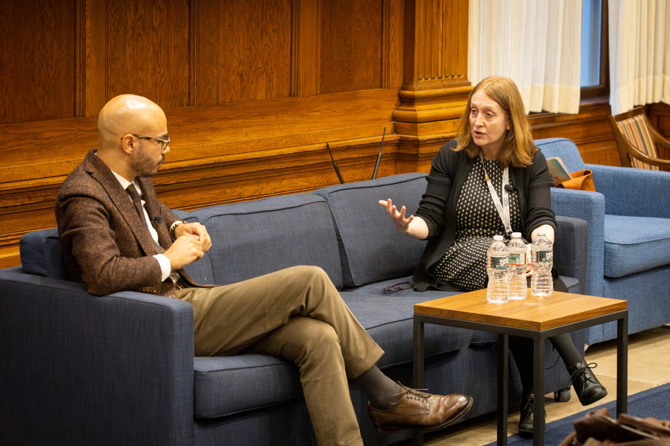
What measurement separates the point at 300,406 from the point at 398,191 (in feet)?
7.23

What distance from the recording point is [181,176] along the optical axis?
309 inches

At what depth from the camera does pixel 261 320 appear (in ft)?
18.0

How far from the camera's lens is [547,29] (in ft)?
38.4

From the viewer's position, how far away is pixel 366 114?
30.9ft

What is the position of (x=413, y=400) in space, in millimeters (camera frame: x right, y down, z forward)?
(236, 537, 5629)

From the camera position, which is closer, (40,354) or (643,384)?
(40,354)

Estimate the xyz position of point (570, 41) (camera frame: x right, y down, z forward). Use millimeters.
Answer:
(1506, -1162, 11893)

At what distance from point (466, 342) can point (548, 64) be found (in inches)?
214

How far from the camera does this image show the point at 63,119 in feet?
23.4

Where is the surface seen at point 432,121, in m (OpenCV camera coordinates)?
(0.50, -0.52, 9.64)

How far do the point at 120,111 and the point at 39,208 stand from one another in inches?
67.3

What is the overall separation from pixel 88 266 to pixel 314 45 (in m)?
3.87

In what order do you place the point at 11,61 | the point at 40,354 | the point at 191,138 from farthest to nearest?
the point at 191,138
the point at 11,61
the point at 40,354

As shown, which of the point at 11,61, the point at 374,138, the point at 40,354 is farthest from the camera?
the point at 374,138

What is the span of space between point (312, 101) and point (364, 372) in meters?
3.45

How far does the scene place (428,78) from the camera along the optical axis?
9.66 metres

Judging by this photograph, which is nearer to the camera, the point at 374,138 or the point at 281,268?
the point at 281,268

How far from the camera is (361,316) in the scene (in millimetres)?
6281

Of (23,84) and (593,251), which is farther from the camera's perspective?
(593,251)

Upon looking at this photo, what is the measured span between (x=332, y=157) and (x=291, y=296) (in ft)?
10.5

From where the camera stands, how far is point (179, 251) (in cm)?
543

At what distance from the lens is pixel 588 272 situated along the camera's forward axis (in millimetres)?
8159
